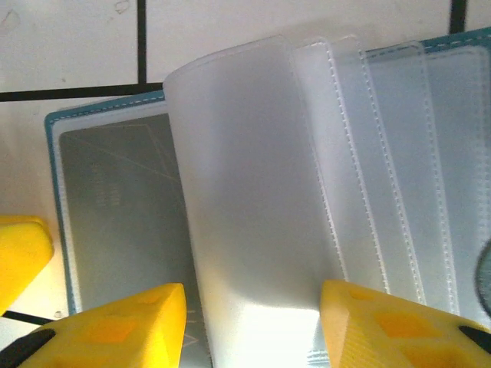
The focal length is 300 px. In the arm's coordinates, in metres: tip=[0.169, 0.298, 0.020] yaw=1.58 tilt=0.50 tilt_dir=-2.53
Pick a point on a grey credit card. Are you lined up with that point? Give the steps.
Grey credit card: pixel (128, 244)
Spot straight below the gripper: (252, 299)
Offset right in the image ≈ -0.051 m
Offset up in the image ≈ 0.011 m
Image right, in the arm's axes = (cos(yaw), sin(yaw)) = (cos(1.58), sin(1.58)) = (-0.009, 1.000)
Image up, in the arm's axes = (-sin(yaw), cos(yaw)) = (-1.000, -0.009)
Move = offset right × image right + offset up × image up = -0.051 × (-0.009, 1.000) + 0.011 × (-1.000, -0.009) = (-0.011, -0.051) m
Goal = tip + move = (0.169, 0.298) + (-0.011, -0.051) = (0.158, 0.247) m
Length of the move = √((-0.011)² + (-0.051)²) = 0.052 m
Lined up (within 0.02 m)? 0.052 ≥ 0.02, so no
